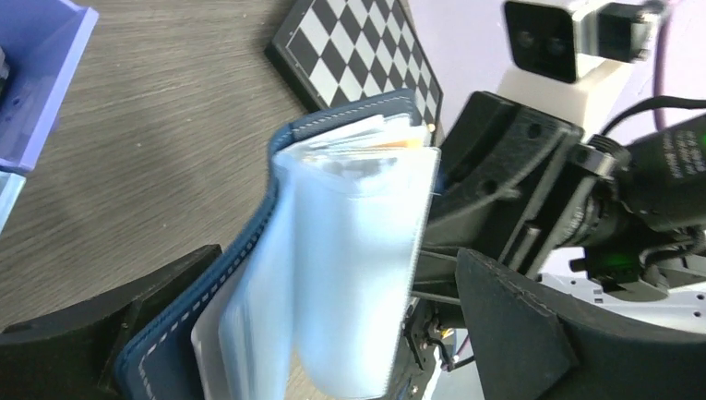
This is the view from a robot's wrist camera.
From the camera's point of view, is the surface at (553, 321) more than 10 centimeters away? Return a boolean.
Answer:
false
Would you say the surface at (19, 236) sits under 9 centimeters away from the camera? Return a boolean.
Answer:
false
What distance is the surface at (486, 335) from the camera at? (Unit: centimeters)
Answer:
11.8 centimeters
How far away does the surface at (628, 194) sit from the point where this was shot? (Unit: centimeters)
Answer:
22.8 centimeters
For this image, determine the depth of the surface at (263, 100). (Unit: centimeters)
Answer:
34.9 centimeters
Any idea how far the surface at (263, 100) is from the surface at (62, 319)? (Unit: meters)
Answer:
0.294 meters
